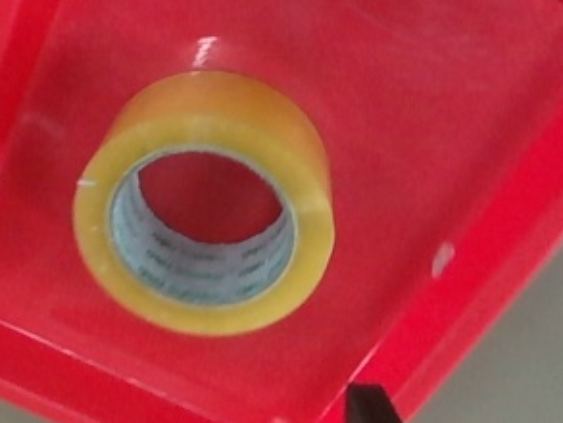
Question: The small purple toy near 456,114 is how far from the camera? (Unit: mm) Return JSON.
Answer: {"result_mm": null}

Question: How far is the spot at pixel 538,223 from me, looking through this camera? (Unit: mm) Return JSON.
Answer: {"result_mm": 334}

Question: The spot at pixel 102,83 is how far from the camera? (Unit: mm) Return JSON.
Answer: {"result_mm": 340}

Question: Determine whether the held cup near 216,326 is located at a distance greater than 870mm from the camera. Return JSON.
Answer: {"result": null}

